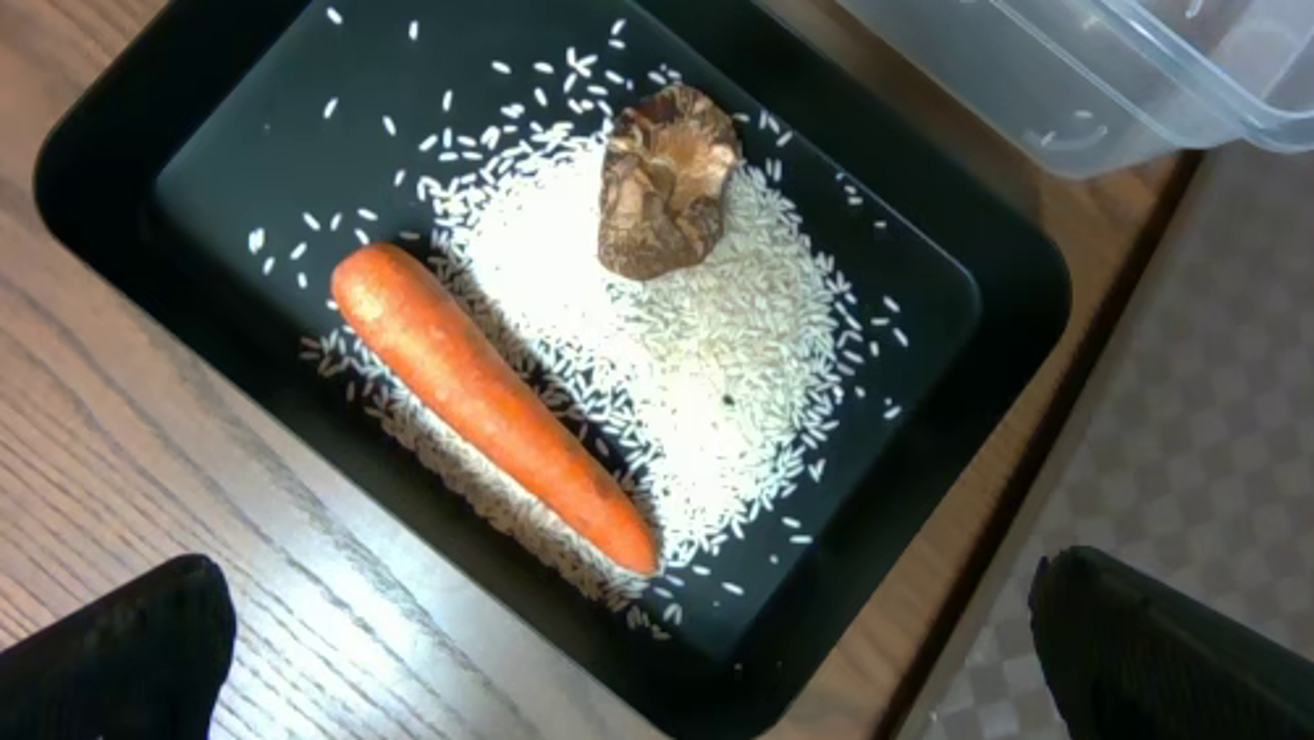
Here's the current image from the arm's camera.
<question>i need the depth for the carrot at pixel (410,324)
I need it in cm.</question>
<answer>Its depth is about 25.3 cm.</answer>
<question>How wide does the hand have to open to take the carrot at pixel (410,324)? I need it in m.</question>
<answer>About 0.024 m across.</answer>
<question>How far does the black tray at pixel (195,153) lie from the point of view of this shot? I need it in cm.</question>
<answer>Approximately 28.4 cm.</answer>
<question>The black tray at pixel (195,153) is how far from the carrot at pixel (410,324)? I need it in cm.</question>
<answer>~10.3 cm</answer>
